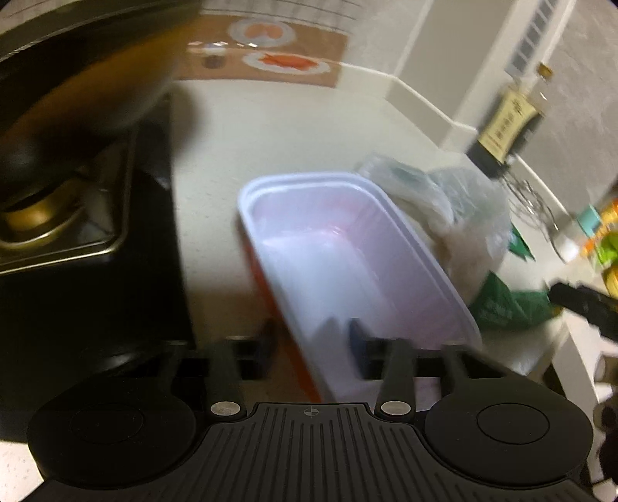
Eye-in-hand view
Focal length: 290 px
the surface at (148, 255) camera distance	187 mm
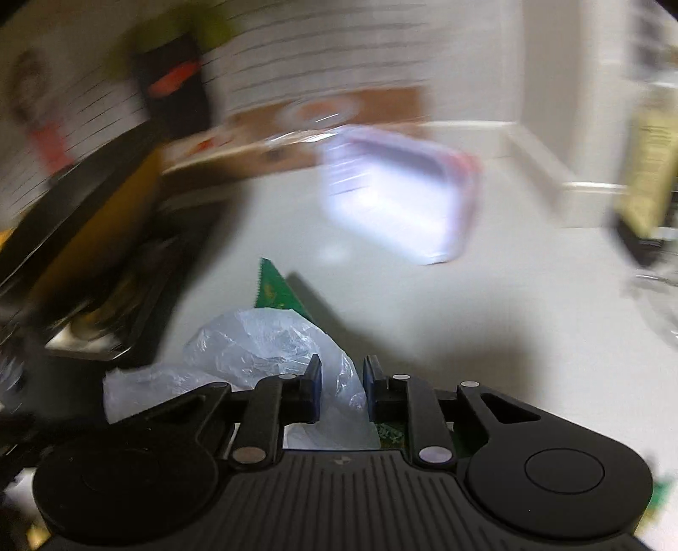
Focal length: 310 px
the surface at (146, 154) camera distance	254 mm
